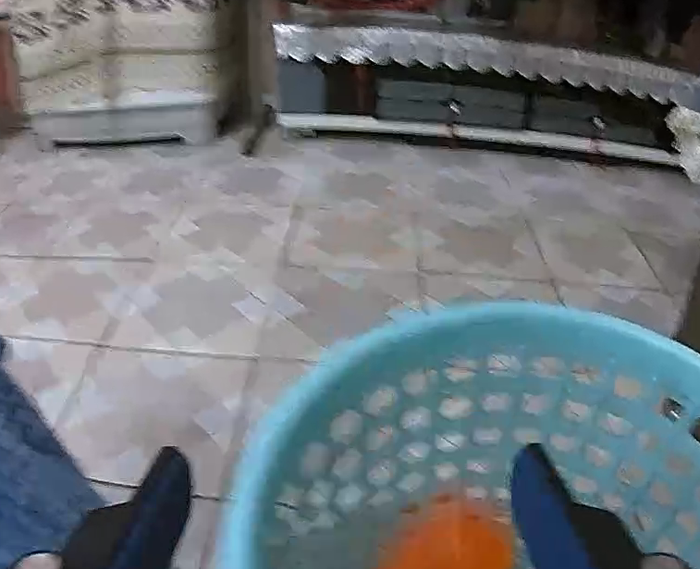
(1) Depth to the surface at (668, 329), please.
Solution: around 1.10 meters
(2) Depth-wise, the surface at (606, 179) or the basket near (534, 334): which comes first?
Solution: the basket near (534, 334)
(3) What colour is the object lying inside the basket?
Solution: The object inside the basket is orange.
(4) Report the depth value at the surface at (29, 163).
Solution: around 1.80 meters
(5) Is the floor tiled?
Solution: Yes, it is tiled.
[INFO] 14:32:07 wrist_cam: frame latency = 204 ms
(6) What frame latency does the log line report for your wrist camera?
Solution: The log line reports a frame latency of 204 ms.
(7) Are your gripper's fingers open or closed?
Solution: Your gripper's fingers are open, with a wide gap between them.
